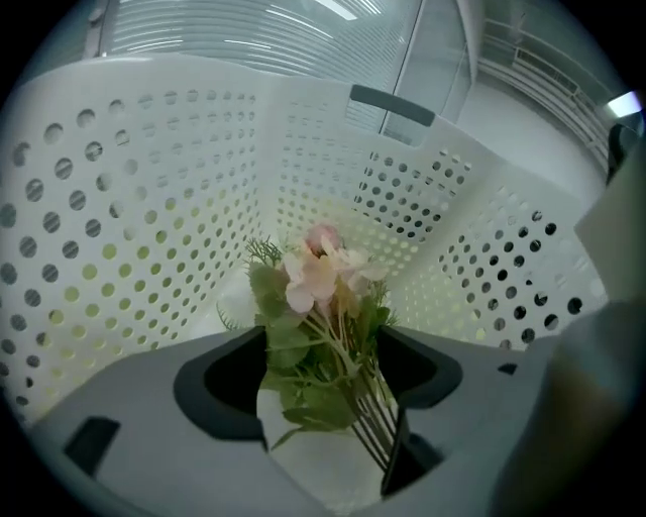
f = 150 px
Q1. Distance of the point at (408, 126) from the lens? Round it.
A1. 79 centimetres.

